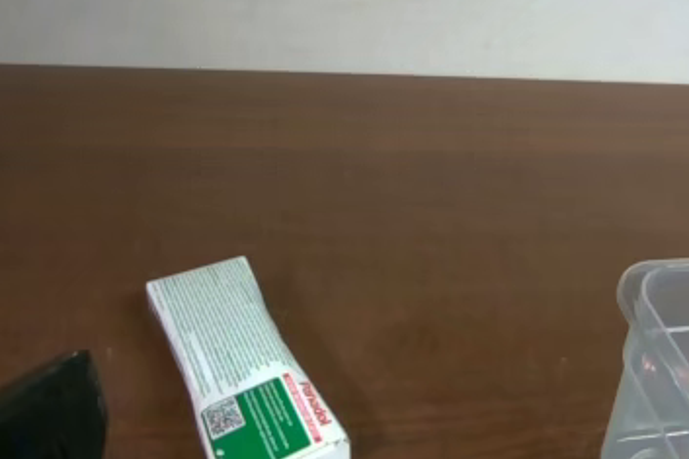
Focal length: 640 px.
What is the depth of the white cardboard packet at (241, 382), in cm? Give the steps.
True size ≈ 4.4 cm
Endpoints: (191, 401), (295, 363)
Size in pixels = √((295 - 191)² + (401 - 363)²) = 111 px
Distance from the camera = focal length · true size / size in pixels = 640 · 4.4 / 111 = 25.4 cm
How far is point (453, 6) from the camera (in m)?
0.609
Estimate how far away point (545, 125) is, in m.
0.561
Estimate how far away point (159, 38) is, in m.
0.588
